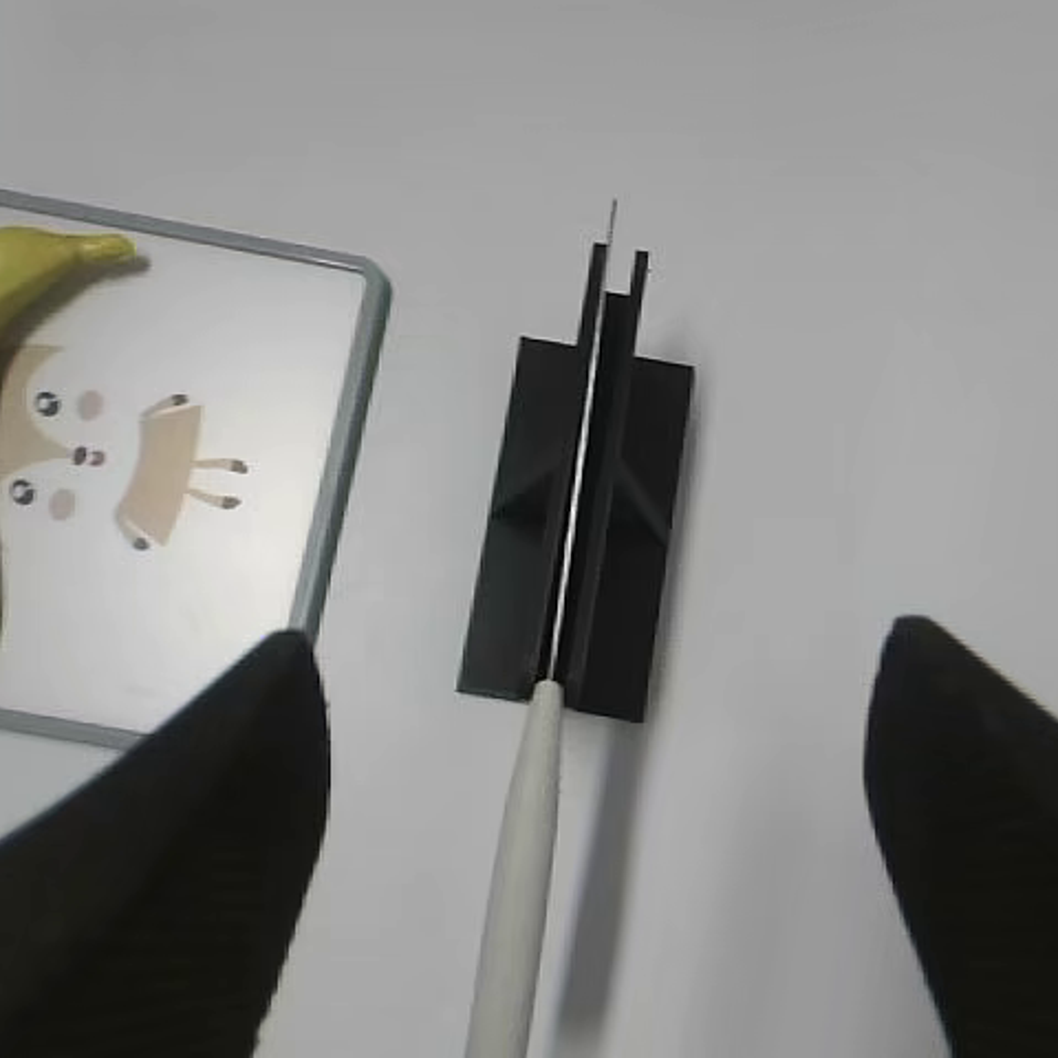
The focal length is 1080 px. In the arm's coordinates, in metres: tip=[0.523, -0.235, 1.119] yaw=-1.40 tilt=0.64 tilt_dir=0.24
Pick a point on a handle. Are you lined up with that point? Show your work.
Handle: at (508, 975)
Going straight down, the gripper lands at: (633, 716)
Offset right in the picture ≈ -0.037 m
Offset up in the picture ≈ -0.075 m
Picture right, in the arm's axes = (cos(yaw), sin(yaw)) = (cos(-1.40), sin(-1.40)) = (0.170, -0.985)
Picture up, in the arm's axes = (-sin(yaw), cos(yaw)) = (0.985, 0.170)
Move = offset right * picture right + offset up * picture up = -0.037 * (0.170, -0.985) + (-0.075) * (0.985, 0.170) = (-0.080, 0.024) m
New position = tip + move = (0.523, -0.235) + (-0.080, 0.024) = (0.443, -0.211) m
Length of the move = sqrt((-0.080)^2 + 0.024^2) = 0.084 m
Lined up (within 0.02 m)? 0.084 >= 0.02, so no
